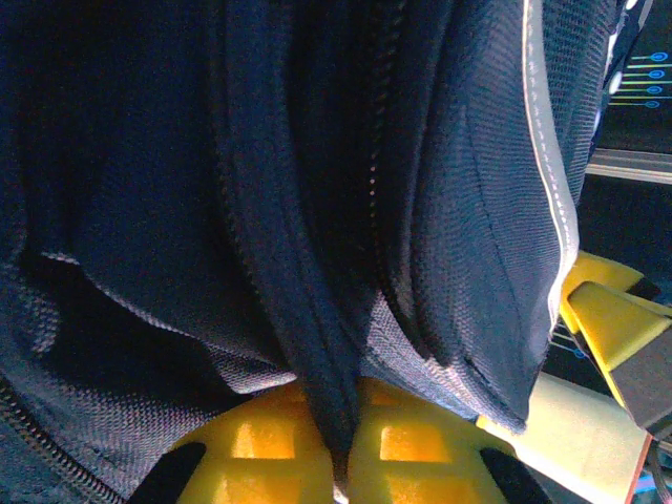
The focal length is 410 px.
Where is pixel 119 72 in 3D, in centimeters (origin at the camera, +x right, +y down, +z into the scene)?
(-3.6, -2.9, 6.6)

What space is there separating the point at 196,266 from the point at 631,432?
0.658m

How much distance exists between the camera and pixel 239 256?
69mm

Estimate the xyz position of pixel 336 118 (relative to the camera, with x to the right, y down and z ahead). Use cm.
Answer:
(0.0, -2.3, 7.2)

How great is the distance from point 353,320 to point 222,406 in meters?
0.037

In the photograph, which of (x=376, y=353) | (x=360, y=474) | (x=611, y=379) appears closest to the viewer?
(x=360, y=474)

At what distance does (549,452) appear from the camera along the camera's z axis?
1.855 ft

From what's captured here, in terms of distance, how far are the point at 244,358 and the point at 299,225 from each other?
0.119 feet

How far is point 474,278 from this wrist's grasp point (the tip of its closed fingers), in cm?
4.1

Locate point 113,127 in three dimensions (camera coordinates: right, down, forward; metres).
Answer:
(-0.037, -0.021, 0.068)

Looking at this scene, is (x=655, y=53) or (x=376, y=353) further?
(x=655, y=53)

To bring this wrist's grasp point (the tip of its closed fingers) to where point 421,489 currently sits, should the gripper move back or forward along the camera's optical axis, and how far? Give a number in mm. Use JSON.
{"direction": "back", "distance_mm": 35}

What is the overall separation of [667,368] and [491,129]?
0.559 ft

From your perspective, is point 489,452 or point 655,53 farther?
point 655,53

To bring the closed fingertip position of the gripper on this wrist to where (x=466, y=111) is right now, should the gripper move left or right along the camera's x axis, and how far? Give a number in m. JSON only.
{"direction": "right", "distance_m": 0.023}

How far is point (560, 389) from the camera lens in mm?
610

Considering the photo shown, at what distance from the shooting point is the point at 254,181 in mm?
65

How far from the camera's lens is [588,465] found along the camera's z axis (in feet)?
1.773

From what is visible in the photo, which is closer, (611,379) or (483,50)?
(483,50)

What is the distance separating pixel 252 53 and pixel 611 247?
868 mm

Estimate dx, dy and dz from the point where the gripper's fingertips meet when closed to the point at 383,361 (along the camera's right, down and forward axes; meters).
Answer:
(0.010, -0.009, 0.002)

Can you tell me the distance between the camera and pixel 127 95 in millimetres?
67

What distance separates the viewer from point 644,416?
0.190 metres

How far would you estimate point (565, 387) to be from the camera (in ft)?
2.011

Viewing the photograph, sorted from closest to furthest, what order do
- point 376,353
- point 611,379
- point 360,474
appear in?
point 360,474 → point 376,353 → point 611,379

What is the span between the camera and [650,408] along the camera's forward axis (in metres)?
0.188

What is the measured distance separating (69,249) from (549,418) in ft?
2.178
